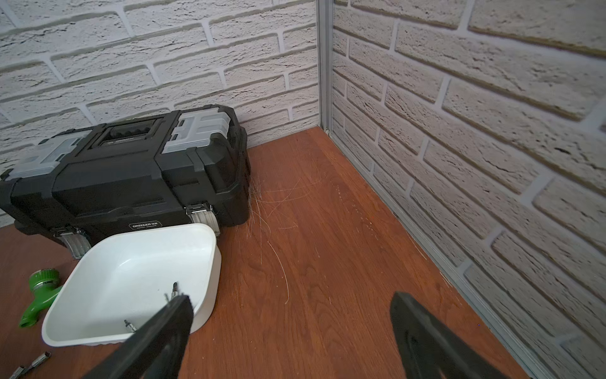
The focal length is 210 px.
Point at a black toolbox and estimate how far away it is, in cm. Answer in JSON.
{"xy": [104, 180], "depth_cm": 34.2}
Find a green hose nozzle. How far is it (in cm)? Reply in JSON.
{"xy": [45, 278], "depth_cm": 38.6}
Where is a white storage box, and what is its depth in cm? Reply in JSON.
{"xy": [116, 286], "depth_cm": 39.0}
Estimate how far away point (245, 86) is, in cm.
56.7
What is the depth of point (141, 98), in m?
0.516
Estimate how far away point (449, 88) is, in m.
0.287
